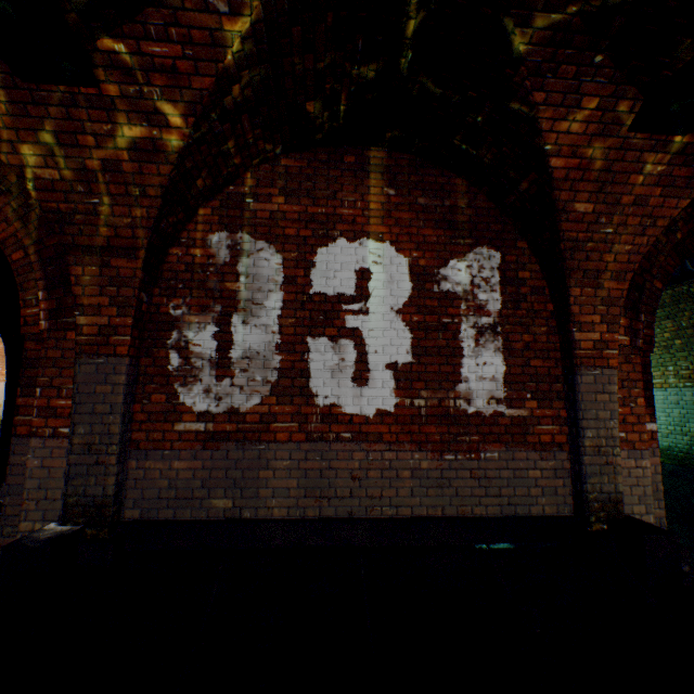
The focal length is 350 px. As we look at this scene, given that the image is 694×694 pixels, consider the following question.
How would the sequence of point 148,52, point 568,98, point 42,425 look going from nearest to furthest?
point 148,52 < point 568,98 < point 42,425

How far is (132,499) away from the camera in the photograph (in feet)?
11.0

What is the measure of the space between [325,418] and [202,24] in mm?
3344

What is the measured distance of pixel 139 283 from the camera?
3.37m

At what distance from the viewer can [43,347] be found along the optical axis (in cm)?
337

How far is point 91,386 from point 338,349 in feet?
7.82

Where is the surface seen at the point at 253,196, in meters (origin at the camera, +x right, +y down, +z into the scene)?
(-1.04, -1.66, 3.85)

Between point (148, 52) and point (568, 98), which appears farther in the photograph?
point (568, 98)

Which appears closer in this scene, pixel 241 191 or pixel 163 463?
pixel 163 463

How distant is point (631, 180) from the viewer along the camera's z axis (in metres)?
3.35

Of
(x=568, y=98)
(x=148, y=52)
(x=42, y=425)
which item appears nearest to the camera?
(x=148, y=52)

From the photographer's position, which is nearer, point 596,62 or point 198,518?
point 596,62

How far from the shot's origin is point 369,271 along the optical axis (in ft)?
12.6

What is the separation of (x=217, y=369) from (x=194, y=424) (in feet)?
1.94

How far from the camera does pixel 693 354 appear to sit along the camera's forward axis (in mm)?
7121

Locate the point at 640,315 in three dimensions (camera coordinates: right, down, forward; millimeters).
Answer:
(3319, -362, 3926)

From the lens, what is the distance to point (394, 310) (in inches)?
150

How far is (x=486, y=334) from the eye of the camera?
3867mm

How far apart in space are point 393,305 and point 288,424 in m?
1.69

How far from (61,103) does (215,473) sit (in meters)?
3.43

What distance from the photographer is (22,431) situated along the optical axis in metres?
3.41

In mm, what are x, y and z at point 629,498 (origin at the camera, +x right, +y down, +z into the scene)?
(2983, 1597, 3664)

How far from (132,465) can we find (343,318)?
2.55 meters
